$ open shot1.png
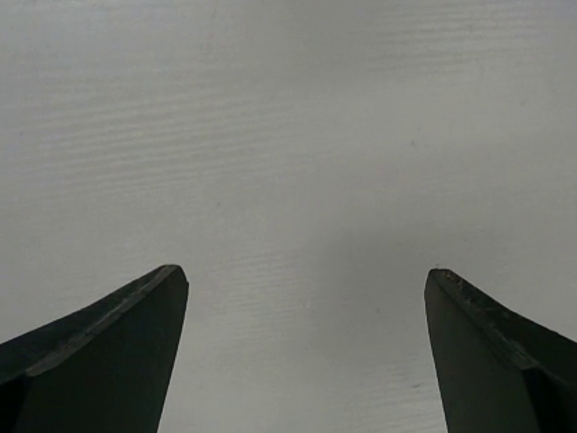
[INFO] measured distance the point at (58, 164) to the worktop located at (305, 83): 5 inches
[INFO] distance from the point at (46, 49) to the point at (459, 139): 8 inches
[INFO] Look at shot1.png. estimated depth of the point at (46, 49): 10 inches
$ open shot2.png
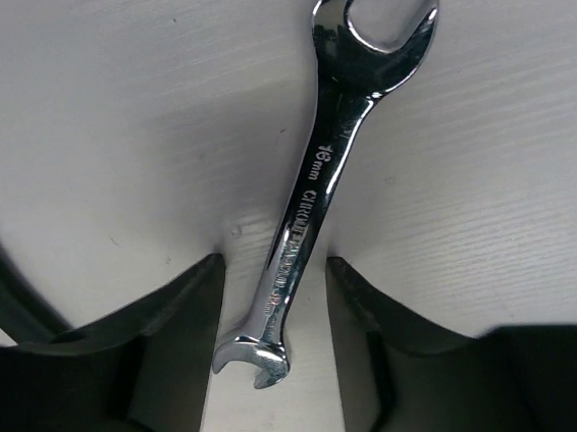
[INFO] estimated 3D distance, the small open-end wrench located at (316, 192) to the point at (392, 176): 1 inch
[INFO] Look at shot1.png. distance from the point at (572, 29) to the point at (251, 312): 8 inches
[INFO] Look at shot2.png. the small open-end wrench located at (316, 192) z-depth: 5 inches
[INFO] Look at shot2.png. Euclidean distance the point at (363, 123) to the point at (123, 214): 3 inches
